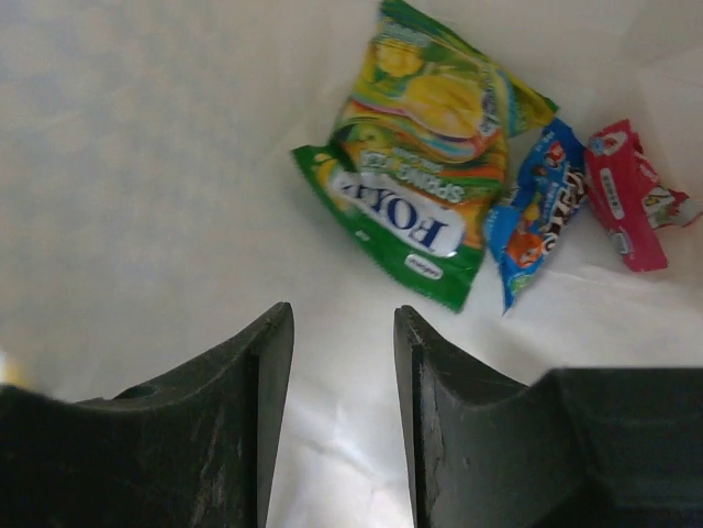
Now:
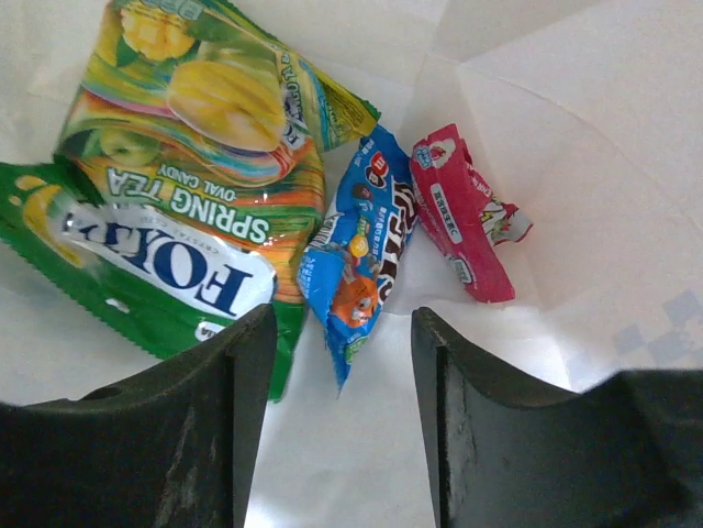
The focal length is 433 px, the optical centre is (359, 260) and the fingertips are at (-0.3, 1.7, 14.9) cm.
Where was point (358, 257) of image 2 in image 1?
[530, 220]
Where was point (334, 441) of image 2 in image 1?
[496, 345]
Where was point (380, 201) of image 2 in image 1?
[553, 178]
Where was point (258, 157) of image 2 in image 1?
[460, 142]
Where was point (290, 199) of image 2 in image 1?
[480, 173]
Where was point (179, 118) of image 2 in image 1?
[409, 115]
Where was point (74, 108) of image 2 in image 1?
[344, 110]
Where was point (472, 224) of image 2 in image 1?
[635, 204]
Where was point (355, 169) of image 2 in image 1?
[535, 154]
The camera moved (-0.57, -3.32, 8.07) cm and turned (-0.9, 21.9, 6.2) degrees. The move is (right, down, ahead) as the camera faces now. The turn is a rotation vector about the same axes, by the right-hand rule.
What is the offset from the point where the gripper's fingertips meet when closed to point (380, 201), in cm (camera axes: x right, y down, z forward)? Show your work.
In image 1: (553, 178)
Lens distortion: small
Corrected for the turn = (553, 178) rotated by (0.9, -21.9, -6.2) degrees = (367, 168)
Parallax in y = 168 − 201 = -33 px
Pixels from centre = 168 − 260 = -92 px
Depth = (focal length × move down − pixels from centre × move ahead) / parallax = (433 × (-3.32) − (-92) × 8.07) / (-33) = (-1437.56 − (-742.44)) / (-33) = -695.12 / (-33) = 21.1 cm
Right of the camera = (x − centre x) × depth / focal length = (380 − 359) × 21.1 / 433 = 1.0 cm
Down from the camera = (y − centre y) × depth / focal length = (201 − 260) × 21.1 / 433 = -2.9 cm
Offset = (right, down, depth) − fingertips = (1.0, -2.9, 21.1) − (-0.3, 1.7, 14.9) = (1.3, -4.6, 6.2) cm
Between the fingers? no
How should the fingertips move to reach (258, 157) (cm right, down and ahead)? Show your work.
In image 1: (460, 142)
Lens distortion: small
Corrected for the turn = (460, 142) rotated by (0.9, -21.9, -6.2) degrees = (279, 135)
Parallax in y = 135 − 157 = -22 px
Pixels from centre = 135 − 260 = -125 px
Depth = (focal length × move down − pixels from centre × move ahead) / parallax = (433 × (-3.32) − (-125) × 8.07) / (-22) = (-1437.56 − (-1008.75)) / (-22) = -428.81 / (-22) = 19.5 cm
Right of the camera = (x − centre x) × depth / focal length = (258 − 359) × 19.5 / 433 = -4.5 cm
Down from the camera = (y − centre y) × depth / focal length = (157 − 260) × 19.5 / 433 = -4.6 cm
Offset = (right, down, depth) − fingertips = (-4.5, -4.6, 19.5) − (-0.3, 1.7, 14.9) = (-4.2, -6.3, 4.6) cm
Between the fingers? no
